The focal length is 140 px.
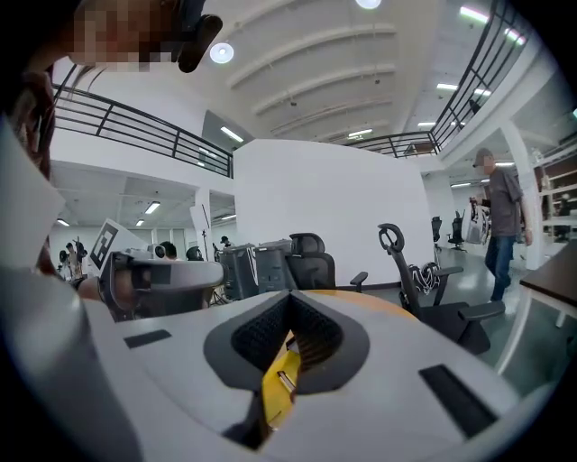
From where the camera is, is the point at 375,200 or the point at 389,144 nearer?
the point at 375,200

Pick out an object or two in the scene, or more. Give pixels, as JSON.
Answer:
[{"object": "yellow strip", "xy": [279, 383]}]

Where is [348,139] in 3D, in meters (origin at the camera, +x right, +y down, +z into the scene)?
(2.795, -4.179, 5.484)

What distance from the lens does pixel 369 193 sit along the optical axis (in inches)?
83.96

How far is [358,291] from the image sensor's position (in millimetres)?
1042

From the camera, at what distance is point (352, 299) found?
0.727m

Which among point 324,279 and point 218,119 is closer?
point 324,279

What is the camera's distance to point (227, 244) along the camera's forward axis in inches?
157.25

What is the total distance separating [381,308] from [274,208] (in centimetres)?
270.2

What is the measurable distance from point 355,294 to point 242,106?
657.1 centimetres

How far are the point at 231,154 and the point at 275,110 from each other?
9.113 ft

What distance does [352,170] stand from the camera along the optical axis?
2257 millimetres

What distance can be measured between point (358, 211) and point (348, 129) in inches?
210.62

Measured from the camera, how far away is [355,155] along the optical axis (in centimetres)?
222.6

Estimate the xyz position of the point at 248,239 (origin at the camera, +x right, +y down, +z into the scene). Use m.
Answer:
(-1.031, 0.295, 3.352)

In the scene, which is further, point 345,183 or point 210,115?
point 210,115

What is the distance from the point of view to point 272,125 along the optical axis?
5312 mm

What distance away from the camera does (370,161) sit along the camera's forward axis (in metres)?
2.106
